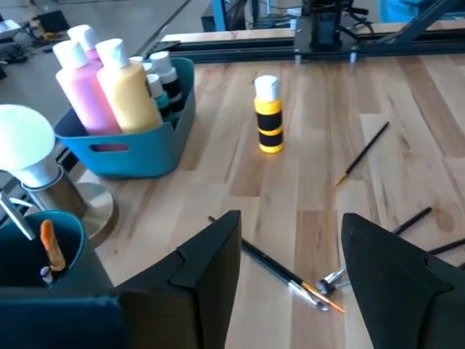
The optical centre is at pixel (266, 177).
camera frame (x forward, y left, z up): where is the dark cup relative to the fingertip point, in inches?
[4.6, 7.9, -1.7]
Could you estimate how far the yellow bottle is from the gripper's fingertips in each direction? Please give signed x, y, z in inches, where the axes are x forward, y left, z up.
[8.6, 6.3, 4.8]
